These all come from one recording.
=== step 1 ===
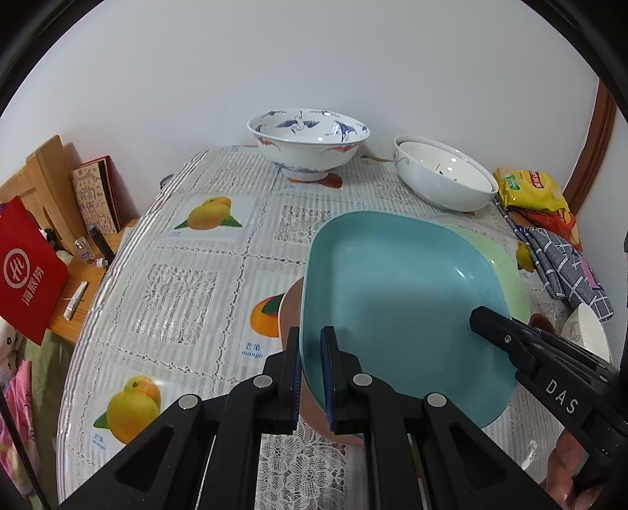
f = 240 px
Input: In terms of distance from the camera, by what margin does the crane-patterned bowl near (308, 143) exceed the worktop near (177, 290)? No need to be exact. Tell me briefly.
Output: Just about 46 millimetres.
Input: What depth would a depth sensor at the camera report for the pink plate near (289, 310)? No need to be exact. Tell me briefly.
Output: I'd estimate 178 millimetres.
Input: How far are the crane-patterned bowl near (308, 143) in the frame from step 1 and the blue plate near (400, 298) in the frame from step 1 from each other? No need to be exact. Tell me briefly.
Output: Around 204 millimetres.
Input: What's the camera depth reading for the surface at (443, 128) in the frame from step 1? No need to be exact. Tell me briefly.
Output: Around 360 millimetres.
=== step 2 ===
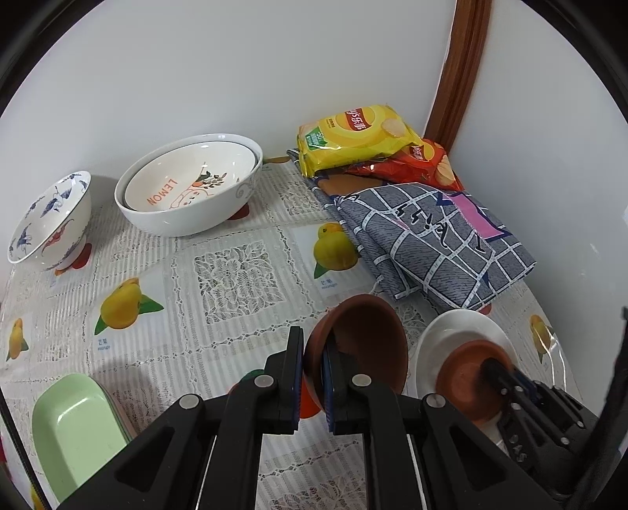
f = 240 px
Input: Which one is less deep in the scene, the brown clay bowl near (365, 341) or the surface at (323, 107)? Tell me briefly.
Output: Should be the brown clay bowl near (365, 341).
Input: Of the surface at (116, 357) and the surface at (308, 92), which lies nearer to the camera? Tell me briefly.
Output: That's the surface at (116, 357).
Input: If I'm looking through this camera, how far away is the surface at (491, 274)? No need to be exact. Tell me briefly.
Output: Close to 254 millimetres.
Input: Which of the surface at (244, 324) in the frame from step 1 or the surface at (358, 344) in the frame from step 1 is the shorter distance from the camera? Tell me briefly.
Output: The surface at (358, 344) in the frame from step 1 is closer to the camera.
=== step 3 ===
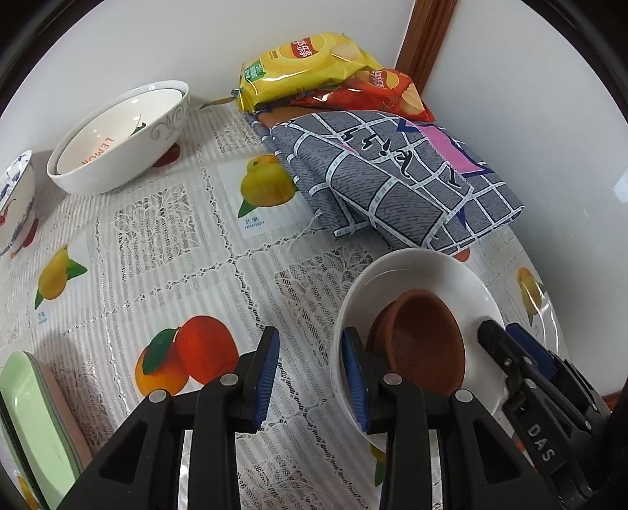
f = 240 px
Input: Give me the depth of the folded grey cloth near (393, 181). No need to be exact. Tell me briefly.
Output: I'd say 147 millimetres.
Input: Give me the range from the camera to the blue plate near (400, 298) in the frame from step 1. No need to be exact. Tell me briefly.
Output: That's 154 millimetres.
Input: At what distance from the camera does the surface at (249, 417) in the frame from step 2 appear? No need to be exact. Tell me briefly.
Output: The surface at (249, 417) in the frame from step 2 sits about 58 millimetres away.
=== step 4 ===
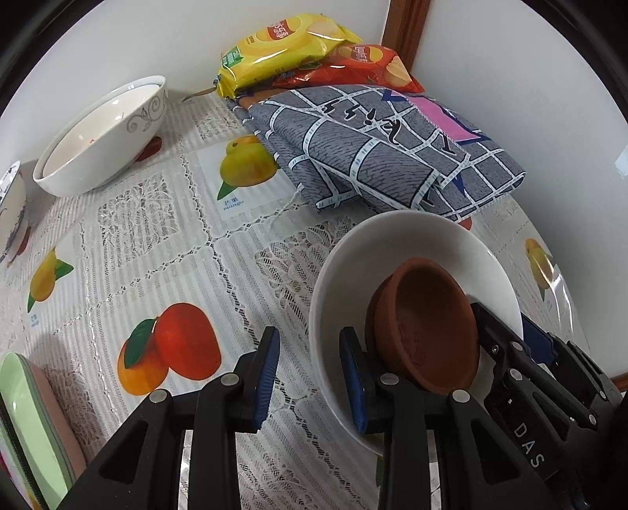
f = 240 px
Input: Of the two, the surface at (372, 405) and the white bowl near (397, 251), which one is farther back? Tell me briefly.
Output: My answer is the white bowl near (397, 251).
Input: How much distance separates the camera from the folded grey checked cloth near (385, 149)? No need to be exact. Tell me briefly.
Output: Somewhere near 124 millimetres.
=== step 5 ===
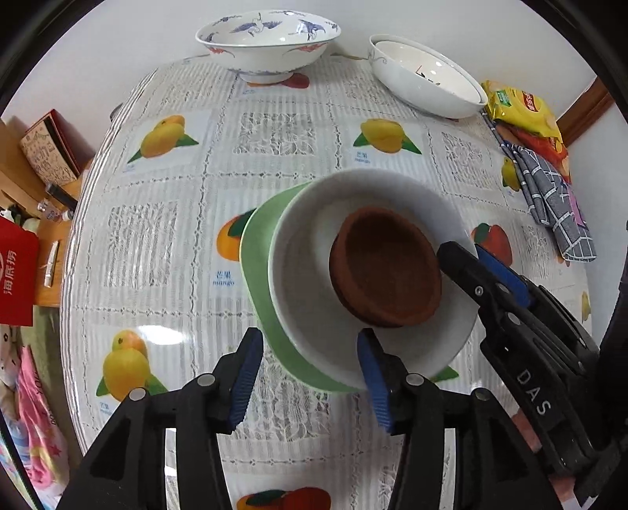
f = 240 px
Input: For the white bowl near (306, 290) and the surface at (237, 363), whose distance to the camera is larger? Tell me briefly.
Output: the white bowl near (306, 290)
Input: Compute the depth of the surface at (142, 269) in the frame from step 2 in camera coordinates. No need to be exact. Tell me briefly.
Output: Approximately 226 millimetres.
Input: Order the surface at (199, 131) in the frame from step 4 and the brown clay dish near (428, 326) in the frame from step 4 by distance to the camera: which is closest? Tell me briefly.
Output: That's the brown clay dish near (428, 326) in the frame from step 4.
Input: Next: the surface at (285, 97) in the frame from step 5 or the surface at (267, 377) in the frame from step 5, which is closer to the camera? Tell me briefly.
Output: The surface at (267, 377) in the frame from step 5.
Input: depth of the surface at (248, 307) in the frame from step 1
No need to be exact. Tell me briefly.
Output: The camera is 203 millimetres from the surface at (248, 307) in the frame from step 1.
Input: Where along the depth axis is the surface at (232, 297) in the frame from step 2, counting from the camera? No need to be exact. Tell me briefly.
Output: The surface at (232, 297) in the frame from step 2 sits about 223 millimetres away.
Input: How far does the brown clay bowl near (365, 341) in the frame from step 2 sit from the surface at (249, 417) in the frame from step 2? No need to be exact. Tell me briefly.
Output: Roughly 90 millimetres in a straight line.
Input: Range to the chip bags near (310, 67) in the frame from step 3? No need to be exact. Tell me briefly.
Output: 212 millimetres, roughly.
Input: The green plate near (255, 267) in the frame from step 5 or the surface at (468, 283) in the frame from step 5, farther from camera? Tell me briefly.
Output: The more distant is the green plate near (255, 267) in the frame from step 5.
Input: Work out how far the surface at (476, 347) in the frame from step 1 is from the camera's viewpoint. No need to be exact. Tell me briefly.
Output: It's roughly 129 millimetres from the lens.
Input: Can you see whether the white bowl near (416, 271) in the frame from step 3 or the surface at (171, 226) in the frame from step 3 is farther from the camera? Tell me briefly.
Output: It's the surface at (171, 226) in the frame from step 3.
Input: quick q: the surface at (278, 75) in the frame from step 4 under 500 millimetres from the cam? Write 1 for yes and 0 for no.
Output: 1
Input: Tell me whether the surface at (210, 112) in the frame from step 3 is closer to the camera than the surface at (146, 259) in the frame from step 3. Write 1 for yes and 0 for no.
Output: 0
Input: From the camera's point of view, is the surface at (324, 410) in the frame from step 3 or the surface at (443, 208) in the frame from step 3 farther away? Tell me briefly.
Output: I think the surface at (443, 208) in the frame from step 3.
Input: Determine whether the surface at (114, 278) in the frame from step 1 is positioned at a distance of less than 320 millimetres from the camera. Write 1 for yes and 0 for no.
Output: 1
